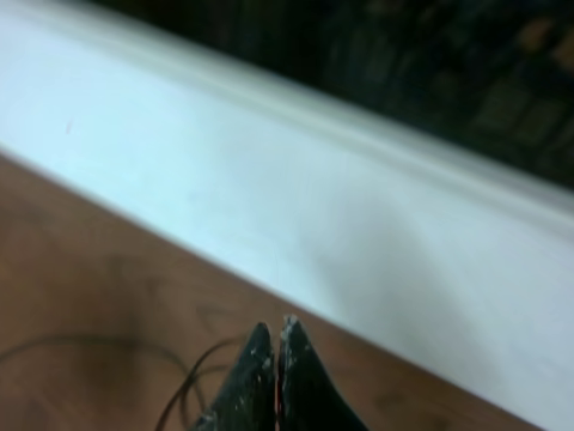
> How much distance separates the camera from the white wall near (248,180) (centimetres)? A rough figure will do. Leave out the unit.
60
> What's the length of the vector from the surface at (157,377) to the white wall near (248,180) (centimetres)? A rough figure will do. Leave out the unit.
34
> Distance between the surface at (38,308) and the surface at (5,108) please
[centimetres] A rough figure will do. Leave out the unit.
42
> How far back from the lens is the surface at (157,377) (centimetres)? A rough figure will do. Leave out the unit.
59
